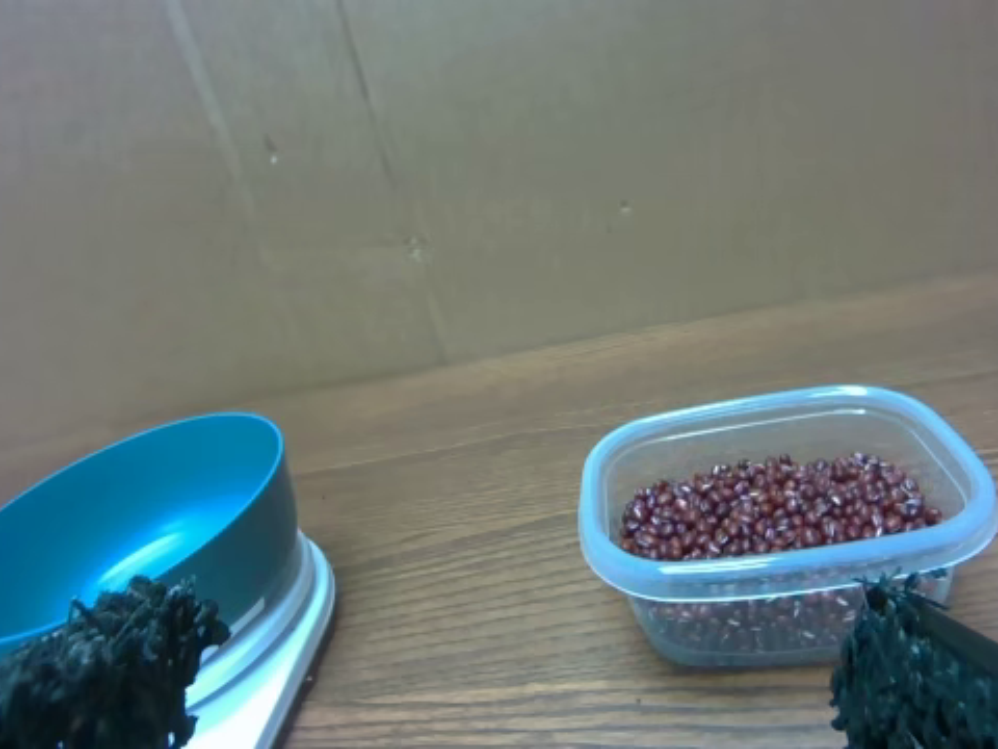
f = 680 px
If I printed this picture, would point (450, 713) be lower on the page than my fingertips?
yes

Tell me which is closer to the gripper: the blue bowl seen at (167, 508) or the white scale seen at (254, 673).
white scale

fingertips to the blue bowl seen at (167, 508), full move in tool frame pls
21.8 cm to the left; 16.9 cm down; 25.7 cm forward

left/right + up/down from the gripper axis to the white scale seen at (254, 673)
13.0 cm to the left; 18.8 cm down

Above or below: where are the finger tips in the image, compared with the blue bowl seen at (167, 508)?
below

